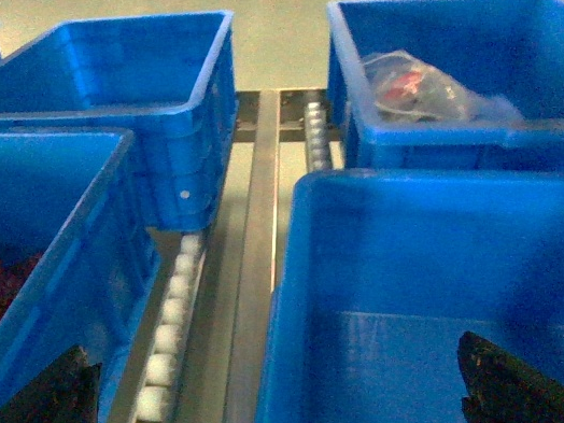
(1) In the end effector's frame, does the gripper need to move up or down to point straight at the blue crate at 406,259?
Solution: down
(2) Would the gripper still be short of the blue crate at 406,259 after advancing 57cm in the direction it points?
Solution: no
